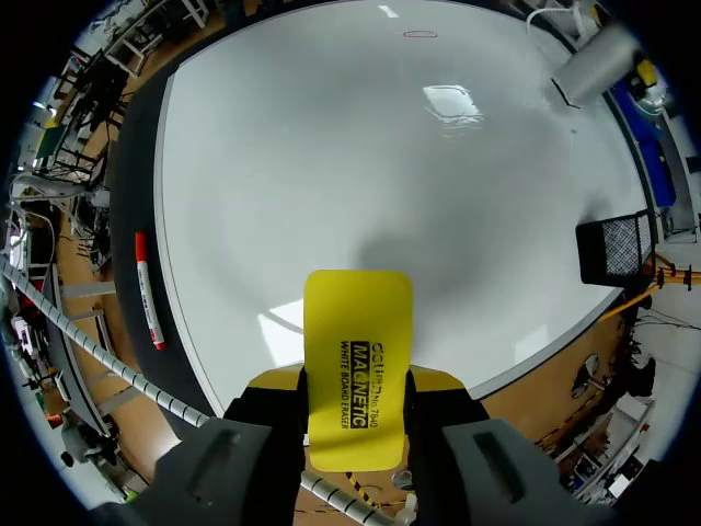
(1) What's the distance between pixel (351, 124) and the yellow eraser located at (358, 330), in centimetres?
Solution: approx 18.1 centimetres
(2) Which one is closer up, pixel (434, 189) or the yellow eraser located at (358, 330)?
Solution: The yellow eraser located at (358, 330) is in front.
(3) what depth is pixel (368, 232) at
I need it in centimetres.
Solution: The camera is 18.4 centimetres from pixel (368, 232).
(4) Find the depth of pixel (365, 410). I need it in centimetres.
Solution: The camera is 8.9 centimetres from pixel (365, 410).
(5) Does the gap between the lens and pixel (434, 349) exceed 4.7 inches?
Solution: Yes.
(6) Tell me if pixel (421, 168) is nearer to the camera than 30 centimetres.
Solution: Yes.
